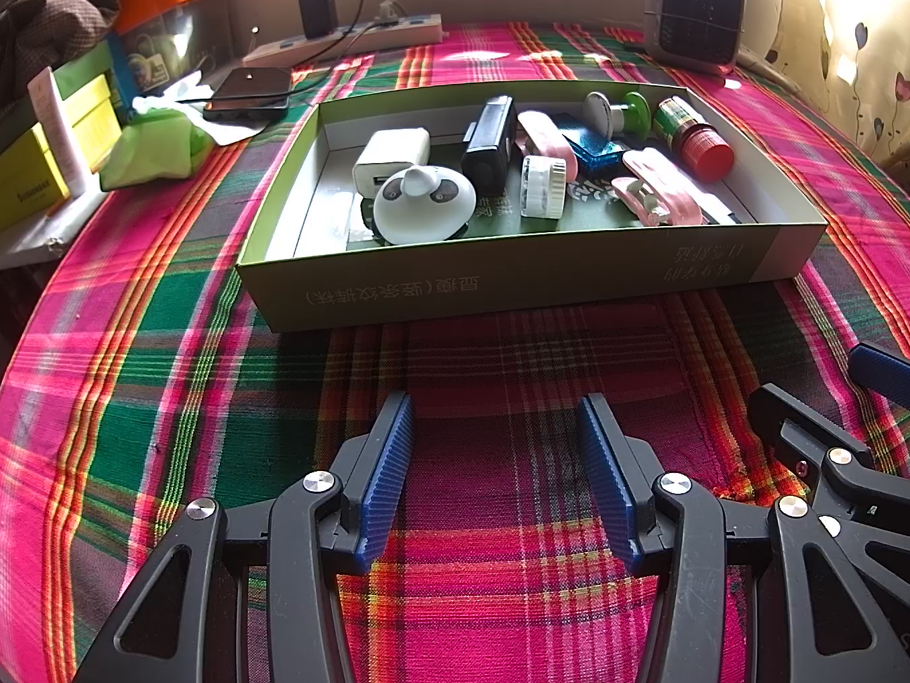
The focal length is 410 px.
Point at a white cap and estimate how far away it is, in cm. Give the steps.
Location: (541, 172)
Endpoints: (542, 217), (545, 156)
Apparent size = √((545 - 542)² + (217 - 156)²) = 61 px
True size ≈ 2.7 cm
Distance from the camera = focal length × true size / apparent size = 410 × 2.7 / 61 = 18.1 cm
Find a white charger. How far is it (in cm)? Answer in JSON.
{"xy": [392, 151], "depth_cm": 19.2}
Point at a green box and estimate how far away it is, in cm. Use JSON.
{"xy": [310, 272], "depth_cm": 12.3}
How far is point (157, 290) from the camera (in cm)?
16.4
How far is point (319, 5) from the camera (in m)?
0.375
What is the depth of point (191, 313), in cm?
15.4
